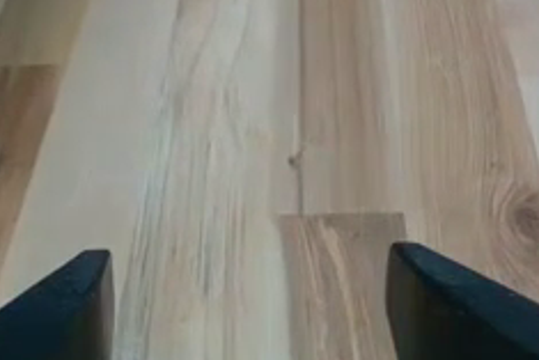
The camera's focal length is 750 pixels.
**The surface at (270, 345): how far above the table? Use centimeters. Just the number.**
0.0

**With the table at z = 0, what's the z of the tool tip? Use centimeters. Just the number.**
10.4

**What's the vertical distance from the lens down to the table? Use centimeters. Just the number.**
19.7

